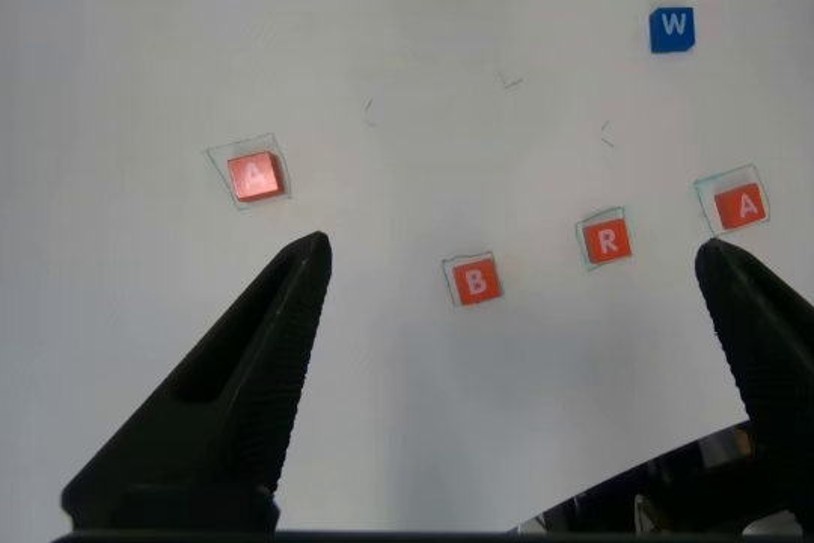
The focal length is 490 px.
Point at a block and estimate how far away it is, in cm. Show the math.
Pixel: (667, 42)
Edges: (650, 30), (694, 30)
Apparent span = 694 − 650 = 44 px
Actual span ≈ 3.4 cm
Distance = focal length × actual span ÷ apparent span = 490 × 3.4 ÷ 44 = 37.9 cm
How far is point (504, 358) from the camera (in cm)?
38.4
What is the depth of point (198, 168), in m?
0.353
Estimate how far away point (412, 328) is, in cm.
37.5
